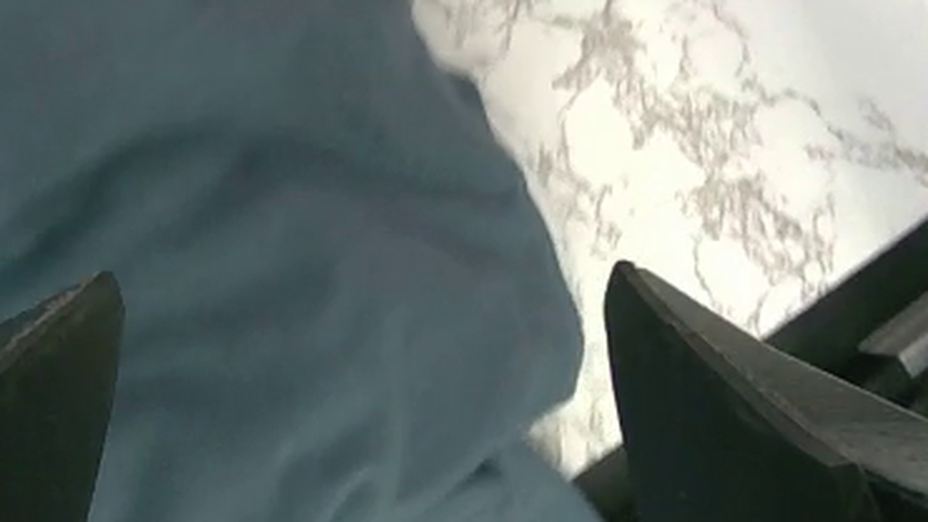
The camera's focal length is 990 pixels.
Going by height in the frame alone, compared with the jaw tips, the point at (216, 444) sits lower.
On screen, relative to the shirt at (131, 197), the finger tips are lower.
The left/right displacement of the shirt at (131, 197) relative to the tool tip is 5 centimetres to the left.
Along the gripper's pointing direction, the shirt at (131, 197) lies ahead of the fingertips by 6 centimetres.
